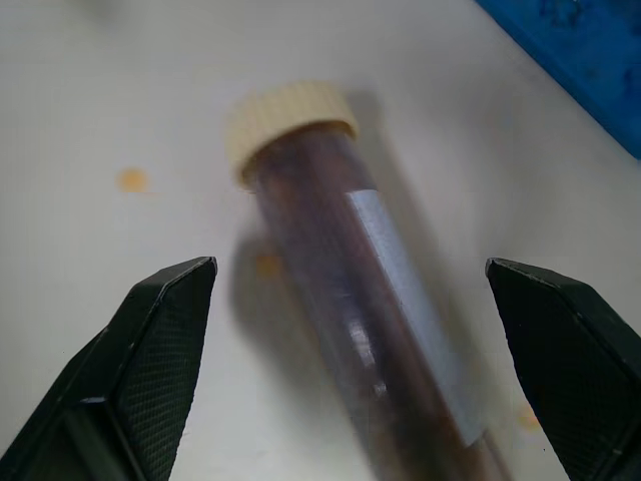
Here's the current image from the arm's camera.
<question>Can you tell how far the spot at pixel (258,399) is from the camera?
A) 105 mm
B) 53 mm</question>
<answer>A)</answer>
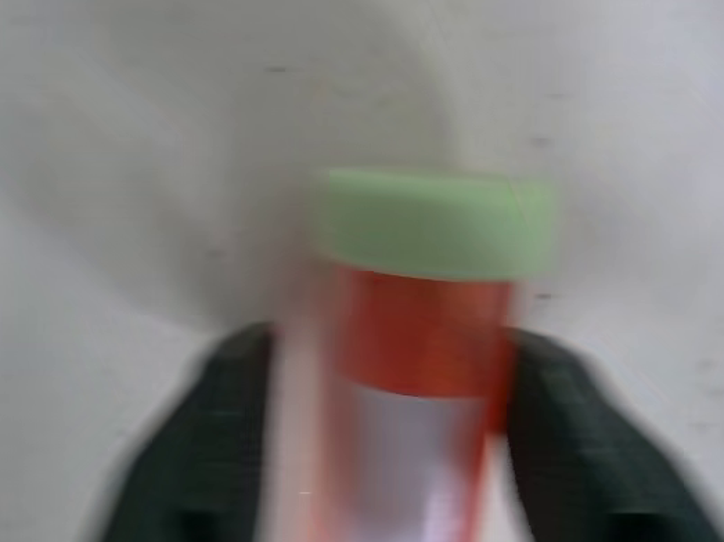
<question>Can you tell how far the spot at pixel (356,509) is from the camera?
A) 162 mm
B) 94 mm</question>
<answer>B)</answer>
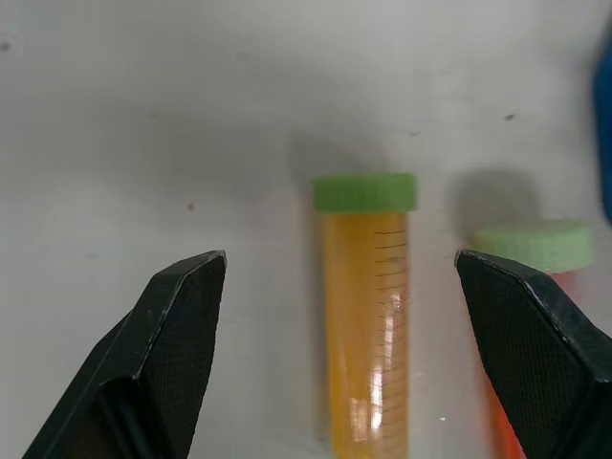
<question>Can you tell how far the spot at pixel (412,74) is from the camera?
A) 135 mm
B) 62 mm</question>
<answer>A)</answer>
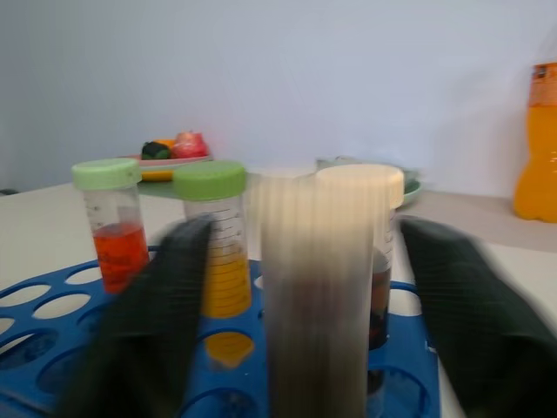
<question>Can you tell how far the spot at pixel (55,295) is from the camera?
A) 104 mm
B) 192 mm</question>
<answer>B)</answer>
